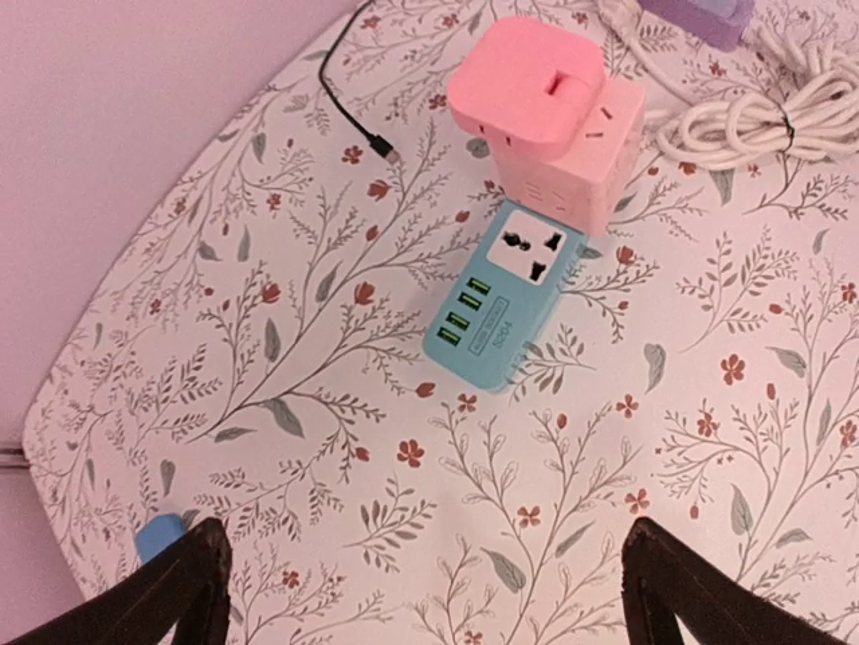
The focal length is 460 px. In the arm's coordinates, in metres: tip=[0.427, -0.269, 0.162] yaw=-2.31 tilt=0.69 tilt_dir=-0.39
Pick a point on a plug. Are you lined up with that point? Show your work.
Plug: pixel (559, 124)
Going straight down, the gripper lands at: (504, 467)
Offset right in the image ≈ 0.038 m
Offset up in the image ≈ 0.143 m
Image right, in the arm's axes = (cos(yaw), sin(yaw)) = (cos(-2.31), sin(-2.31)) = (-0.674, -0.739)
Image up, in the arm's axes = (-sin(yaw), cos(yaw)) = (0.739, -0.674)
Move = offset right × image right + offset up × image up = 0.038 × (-0.674, -0.739) + 0.143 × (0.739, -0.674) = (0.080, -0.124) m
Goal = tip + move = (0.427, -0.269) + (0.080, -0.124) = (0.507, -0.393) m
Distance to move = √(0.080² + (-0.124)²) = 0.148 m
Lined up (within 0.02 m)? 0.148 ≥ 0.02, so no
